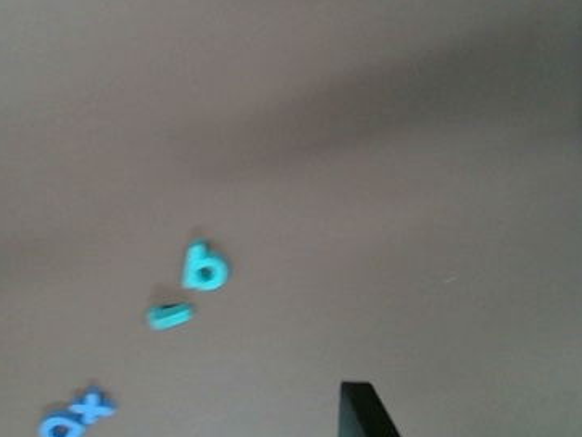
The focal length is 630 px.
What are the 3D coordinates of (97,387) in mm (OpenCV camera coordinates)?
(-139, 122, 444)

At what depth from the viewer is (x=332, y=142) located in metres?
0.362

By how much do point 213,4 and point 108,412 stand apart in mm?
299

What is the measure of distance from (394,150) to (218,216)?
0.363ft

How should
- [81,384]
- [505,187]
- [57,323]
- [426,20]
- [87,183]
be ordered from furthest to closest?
1. [81,384]
2. [57,323]
3. [505,187]
4. [87,183]
5. [426,20]

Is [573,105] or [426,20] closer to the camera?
[426,20]

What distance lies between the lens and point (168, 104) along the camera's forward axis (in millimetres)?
341

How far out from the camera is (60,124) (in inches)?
13.45

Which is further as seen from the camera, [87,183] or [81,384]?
[81,384]

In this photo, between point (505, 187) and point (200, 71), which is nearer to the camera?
point (200, 71)

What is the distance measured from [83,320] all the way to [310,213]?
169 mm

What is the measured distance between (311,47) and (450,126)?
92 millimetres

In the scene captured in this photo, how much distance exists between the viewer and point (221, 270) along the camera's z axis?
0.392 meters

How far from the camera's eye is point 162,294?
0.407m

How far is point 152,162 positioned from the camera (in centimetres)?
35.8

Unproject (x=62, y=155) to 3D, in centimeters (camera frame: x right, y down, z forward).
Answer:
(-13.4, -3.7, 35.2)

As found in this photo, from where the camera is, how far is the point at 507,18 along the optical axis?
0.335 meters

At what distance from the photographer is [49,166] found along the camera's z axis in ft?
1.163

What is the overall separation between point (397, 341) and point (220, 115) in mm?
201

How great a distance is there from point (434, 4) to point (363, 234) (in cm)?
14.2

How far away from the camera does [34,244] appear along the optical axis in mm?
380

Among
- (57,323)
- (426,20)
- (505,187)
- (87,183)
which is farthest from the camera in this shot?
(57,323)

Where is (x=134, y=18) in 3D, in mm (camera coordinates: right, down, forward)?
(-82, -106, 316)
